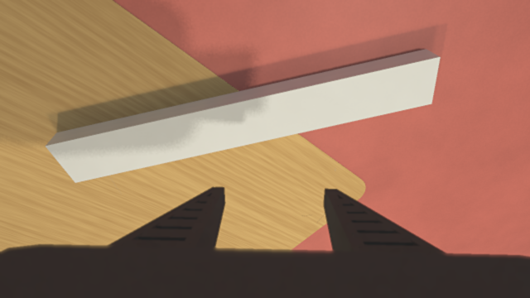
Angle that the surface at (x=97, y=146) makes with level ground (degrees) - 0°
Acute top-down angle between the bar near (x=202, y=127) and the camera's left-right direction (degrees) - 11°
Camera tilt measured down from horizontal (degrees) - 53°
